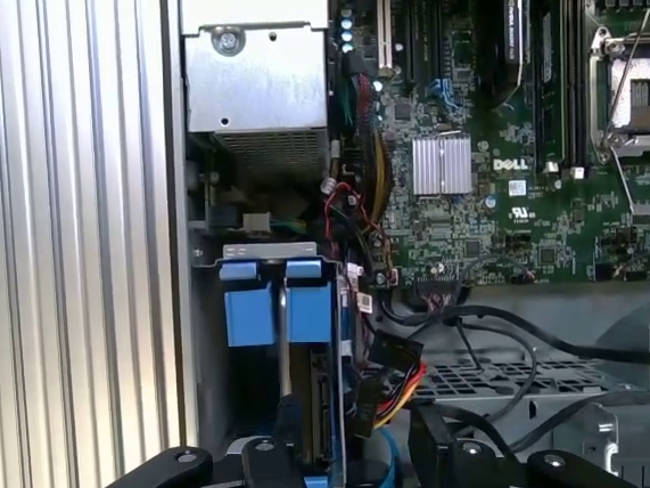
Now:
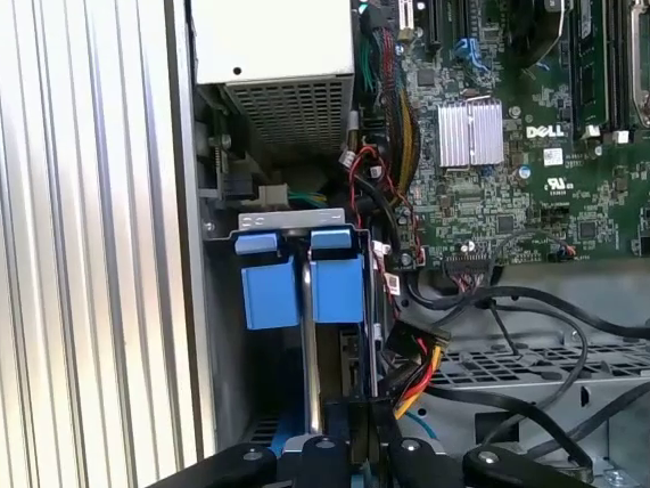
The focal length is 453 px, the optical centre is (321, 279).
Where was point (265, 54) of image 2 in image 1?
[250, 107]
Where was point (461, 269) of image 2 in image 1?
[431, 289]
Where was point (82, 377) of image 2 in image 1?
[75, 380]
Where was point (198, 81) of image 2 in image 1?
[190, 129]
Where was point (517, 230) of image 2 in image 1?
[483, 255]
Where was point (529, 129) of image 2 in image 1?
[496, 162]
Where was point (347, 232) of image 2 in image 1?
[318, 263]
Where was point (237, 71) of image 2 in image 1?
[224, 121]
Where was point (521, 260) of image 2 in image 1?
[486, 282]
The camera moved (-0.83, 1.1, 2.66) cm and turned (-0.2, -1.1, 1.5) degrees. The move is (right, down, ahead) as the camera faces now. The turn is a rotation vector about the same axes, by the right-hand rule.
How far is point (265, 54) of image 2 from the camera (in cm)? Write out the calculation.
In image 1: (250, 107)
Lens distortion: small
Corrected for the turn = (250, 107) rotated by (0.2, 1.1, -1.5) degrees = (254, 107)
Parallax in y = 107 - 54 = 53 px
Pixels from centre = 107 - 279 = -172 px
Depth = (focal length * move down - pixels from centre * move ahead) / parallax = (453 * 1.1 - (-172) * 2.66) / 53 = (498.3 - (-457.52)) / 53 = 955.82 / 53 = 18.0 cm
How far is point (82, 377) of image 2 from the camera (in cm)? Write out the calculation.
In image 1: (75, 380)
Lens distortion: small
Corrected for the turn = (75, 380) rotated by (0.2, 1.1, -1.5) degrees = (89, 384)
Parallax in x = 89 - 82 = 7 px, too small to triangulate
Estimated depth ≈ 35.1 cm
